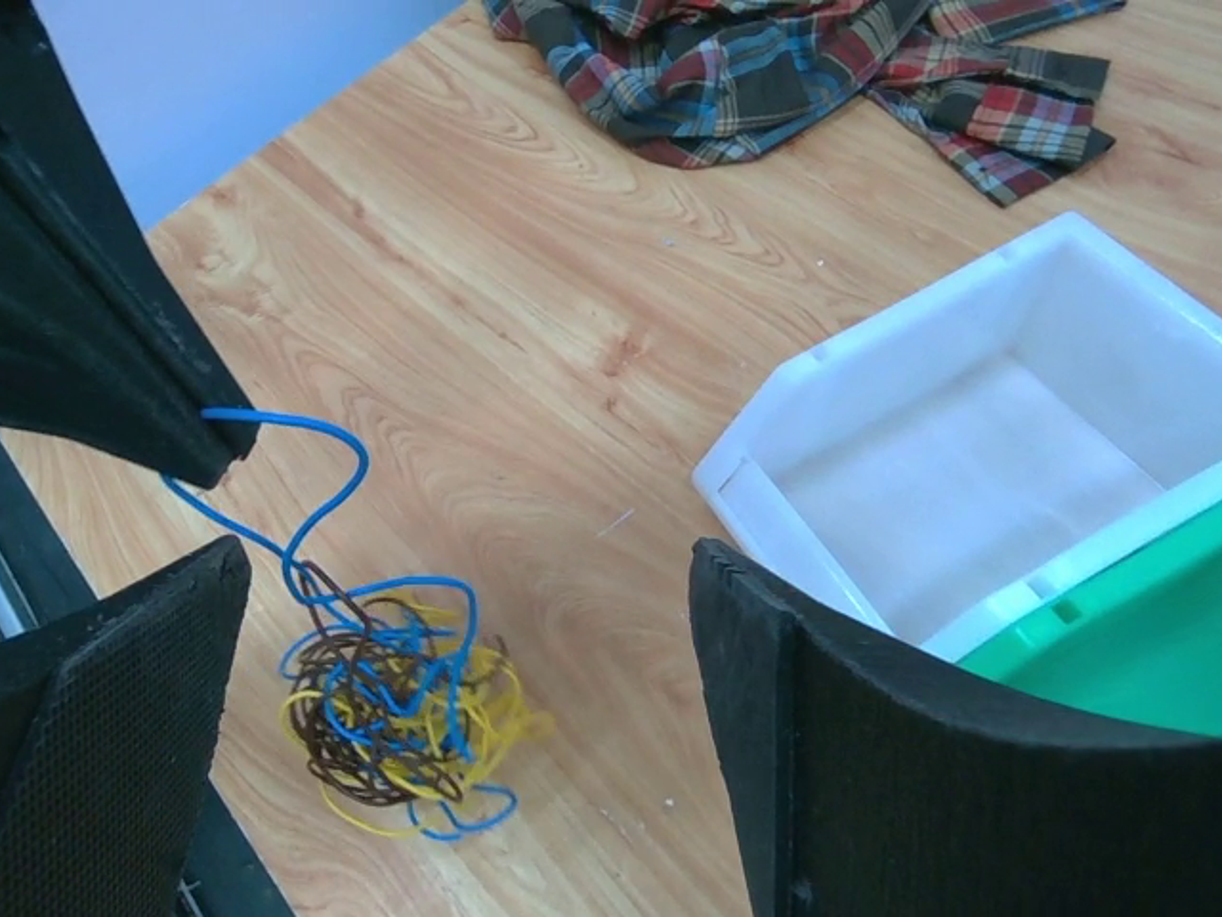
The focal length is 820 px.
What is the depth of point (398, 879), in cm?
32.7
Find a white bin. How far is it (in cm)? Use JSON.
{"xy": [963, 453], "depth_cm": 36.8}
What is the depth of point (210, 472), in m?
0.153
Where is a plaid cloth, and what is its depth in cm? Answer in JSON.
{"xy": [703, 77], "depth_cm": 48.2}
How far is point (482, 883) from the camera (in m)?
0.320
